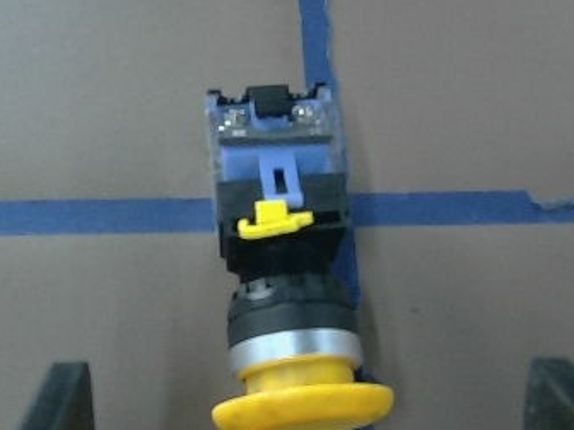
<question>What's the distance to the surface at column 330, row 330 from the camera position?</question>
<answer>Approximately 169 millimeters</answer>
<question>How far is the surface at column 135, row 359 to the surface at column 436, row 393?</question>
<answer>Approximately 74 millimeters</answer>
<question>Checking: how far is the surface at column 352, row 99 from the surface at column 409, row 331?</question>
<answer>Approximately 68 millimeters</answer>
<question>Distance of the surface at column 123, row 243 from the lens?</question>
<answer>Approximately 205 millimeters</answer>
